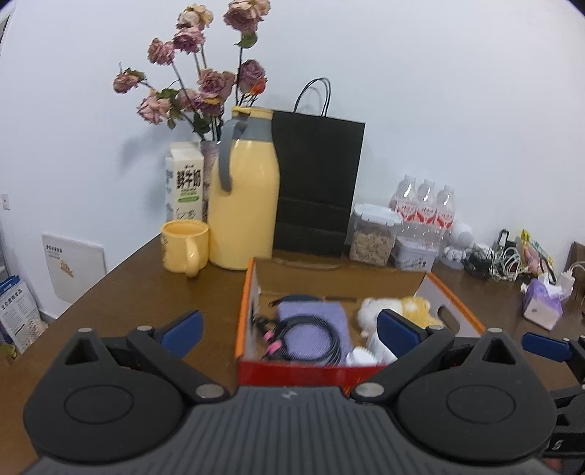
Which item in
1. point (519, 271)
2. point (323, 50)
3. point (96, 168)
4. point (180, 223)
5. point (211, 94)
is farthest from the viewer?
point (96, 168)

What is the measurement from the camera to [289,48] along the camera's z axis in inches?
22.96

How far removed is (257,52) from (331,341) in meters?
0.70

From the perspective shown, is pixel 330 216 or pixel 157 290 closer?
pixel 157 290

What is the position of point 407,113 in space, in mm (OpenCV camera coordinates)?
(312, -351, 625)

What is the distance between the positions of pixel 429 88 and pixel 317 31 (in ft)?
1.12

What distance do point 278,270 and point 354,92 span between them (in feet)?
1.66

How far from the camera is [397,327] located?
0.382ft

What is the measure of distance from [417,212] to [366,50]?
463 millimetres

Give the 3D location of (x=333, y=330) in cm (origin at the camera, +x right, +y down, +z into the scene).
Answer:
(5.5, 11.0, 33.2)

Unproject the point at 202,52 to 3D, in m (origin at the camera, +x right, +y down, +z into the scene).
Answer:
(-0.193, -0.422, 0.468)

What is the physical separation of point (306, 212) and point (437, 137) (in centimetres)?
43.2

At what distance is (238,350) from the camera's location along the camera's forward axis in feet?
0.78

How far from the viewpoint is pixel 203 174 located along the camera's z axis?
0.59 meters

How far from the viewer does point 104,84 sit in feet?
2.06

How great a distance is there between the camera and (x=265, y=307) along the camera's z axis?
426mm

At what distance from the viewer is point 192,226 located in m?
0.53

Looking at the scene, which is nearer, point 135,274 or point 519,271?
point 135,274

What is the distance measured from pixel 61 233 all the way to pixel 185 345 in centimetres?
115.0

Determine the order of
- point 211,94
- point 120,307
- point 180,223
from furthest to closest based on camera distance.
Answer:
point 180,223 → point 211,94 → point 120,307

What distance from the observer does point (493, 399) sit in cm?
4.5

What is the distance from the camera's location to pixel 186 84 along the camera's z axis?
24.73 inches

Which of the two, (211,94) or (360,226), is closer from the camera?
(211,94)
